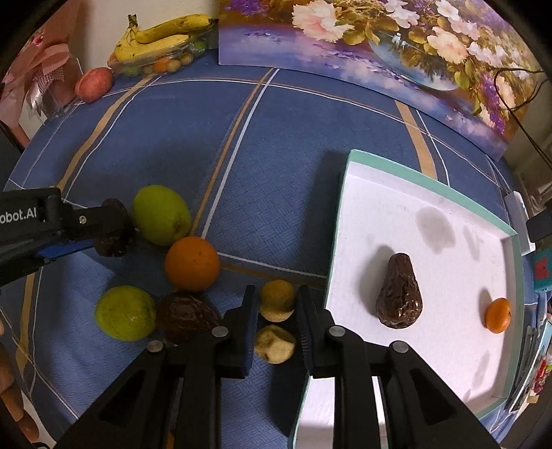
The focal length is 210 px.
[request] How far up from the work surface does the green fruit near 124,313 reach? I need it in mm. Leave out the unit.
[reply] 33
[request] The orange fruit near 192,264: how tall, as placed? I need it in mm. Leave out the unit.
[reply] 27
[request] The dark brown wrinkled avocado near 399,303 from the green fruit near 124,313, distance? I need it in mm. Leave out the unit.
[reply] 169
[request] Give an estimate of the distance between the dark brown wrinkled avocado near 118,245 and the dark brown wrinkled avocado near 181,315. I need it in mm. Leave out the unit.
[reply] 69
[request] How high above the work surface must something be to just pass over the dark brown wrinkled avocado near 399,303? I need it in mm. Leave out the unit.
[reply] 32
